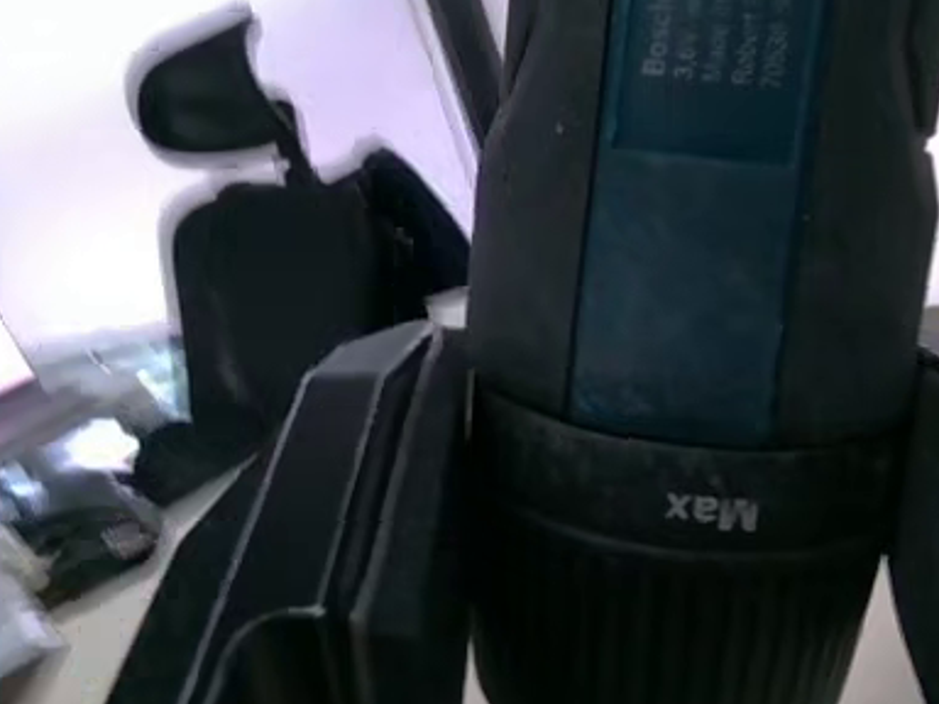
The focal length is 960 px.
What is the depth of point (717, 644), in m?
0.079
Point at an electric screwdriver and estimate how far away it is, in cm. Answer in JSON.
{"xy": [705, 216], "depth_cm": 7.0}
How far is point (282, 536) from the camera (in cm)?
6.2
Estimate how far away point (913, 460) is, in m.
0.080
